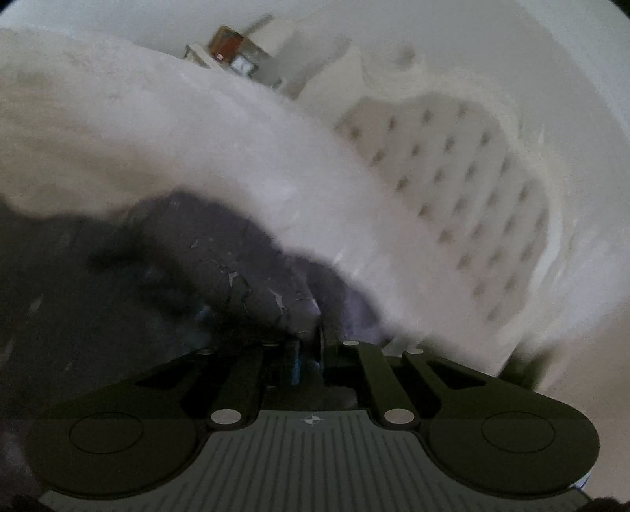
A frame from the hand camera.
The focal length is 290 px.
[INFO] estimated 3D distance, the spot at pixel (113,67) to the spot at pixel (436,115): 1163 millimeters
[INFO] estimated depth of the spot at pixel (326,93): 1198 millimeters
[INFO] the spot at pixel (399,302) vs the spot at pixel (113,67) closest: the spot at pixel (113,67)
